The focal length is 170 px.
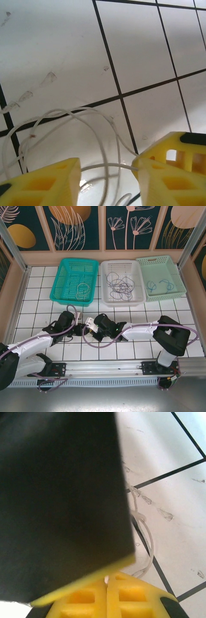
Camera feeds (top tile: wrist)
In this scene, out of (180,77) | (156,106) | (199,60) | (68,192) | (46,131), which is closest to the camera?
(68,192)

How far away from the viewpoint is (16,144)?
0.385 feet

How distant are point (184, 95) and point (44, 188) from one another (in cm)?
21.2

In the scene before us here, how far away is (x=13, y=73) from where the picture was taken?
4.79 inches

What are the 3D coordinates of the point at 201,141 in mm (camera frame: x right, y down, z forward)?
(51, 20, 85)

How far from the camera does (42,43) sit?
0.442 ft

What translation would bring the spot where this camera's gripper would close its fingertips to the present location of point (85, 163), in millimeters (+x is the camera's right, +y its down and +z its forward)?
(-18, 16, 49)

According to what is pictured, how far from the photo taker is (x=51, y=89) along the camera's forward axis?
135mm

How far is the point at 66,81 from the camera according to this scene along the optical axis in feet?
0.466

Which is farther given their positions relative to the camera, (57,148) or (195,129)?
(195,129)

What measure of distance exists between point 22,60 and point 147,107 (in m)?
0.131

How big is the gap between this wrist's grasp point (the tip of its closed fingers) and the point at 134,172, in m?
0.022

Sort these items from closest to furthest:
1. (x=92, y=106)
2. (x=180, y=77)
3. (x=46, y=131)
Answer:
(x=46, y=131)
(x=92, y=106)
(x=180, y=77)

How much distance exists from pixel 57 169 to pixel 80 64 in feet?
0.318

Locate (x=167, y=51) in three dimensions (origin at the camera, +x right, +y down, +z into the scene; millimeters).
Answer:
(85, -67, 219)

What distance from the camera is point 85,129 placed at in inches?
5.74

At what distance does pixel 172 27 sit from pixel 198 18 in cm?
8.2

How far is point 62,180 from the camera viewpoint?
0.068 m

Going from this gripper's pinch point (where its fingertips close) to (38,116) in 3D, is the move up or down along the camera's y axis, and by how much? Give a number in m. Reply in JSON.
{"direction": "up", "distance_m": 0.025}

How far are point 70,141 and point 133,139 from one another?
0.067m

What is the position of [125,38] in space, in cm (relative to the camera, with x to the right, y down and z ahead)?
(2.4, -7.0, 18.2)

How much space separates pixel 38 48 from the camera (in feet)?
0.435

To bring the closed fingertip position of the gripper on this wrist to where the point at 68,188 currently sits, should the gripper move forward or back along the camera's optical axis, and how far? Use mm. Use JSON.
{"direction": "back", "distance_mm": 21}

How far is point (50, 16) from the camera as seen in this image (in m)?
0.141

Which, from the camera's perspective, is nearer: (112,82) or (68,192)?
(68,192)

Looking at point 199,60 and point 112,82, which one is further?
point 199,60
